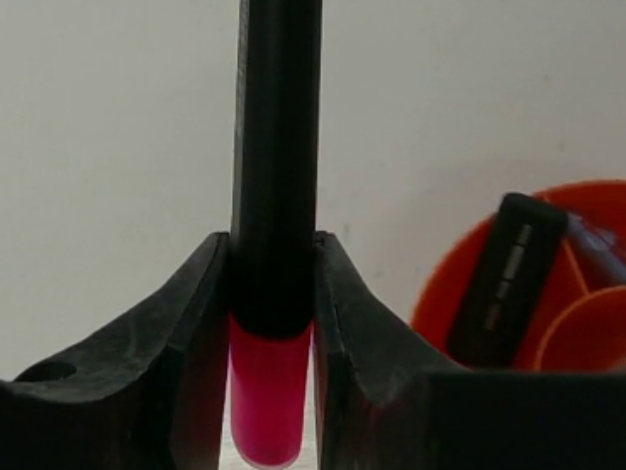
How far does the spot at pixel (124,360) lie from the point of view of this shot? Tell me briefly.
The z-distance from the camera to the spot at pixel (124,360) is 8.0 cm.
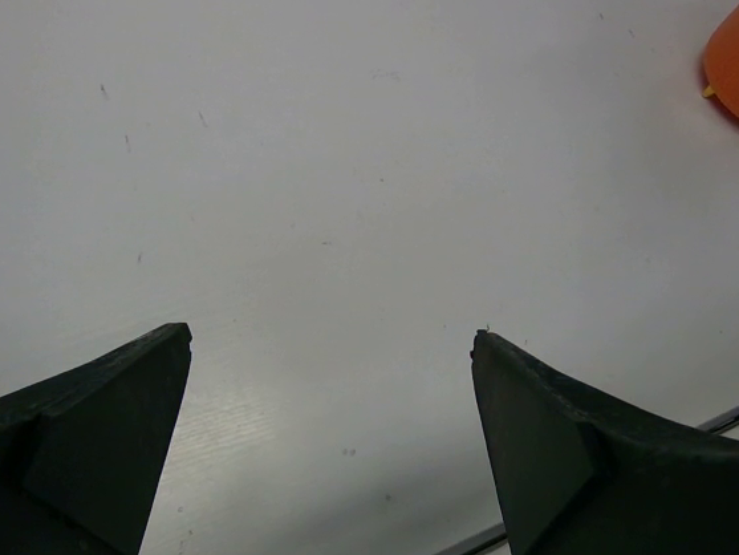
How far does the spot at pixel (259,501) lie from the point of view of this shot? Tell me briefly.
The z-distance from the camera to the spot at pixel (259,501) is 34.1 cm.
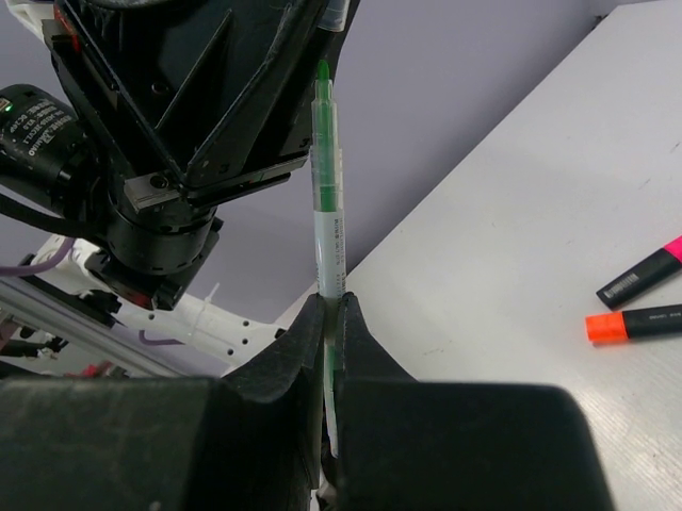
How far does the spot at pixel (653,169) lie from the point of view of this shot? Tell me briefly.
The z-distance from the camera to the spot at pixel (653,169) is 47.3 cm.
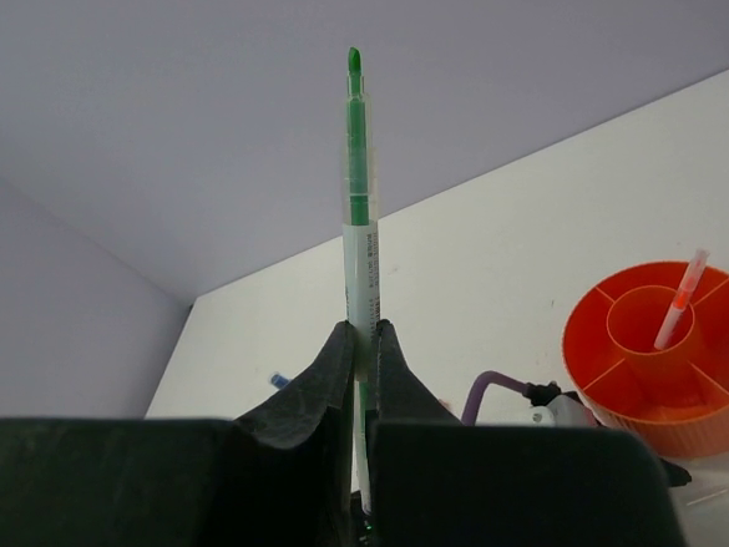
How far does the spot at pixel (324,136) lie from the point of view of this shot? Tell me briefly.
The z-distance from the camera to the spot at pixel (324,136) is 78.1 cm.
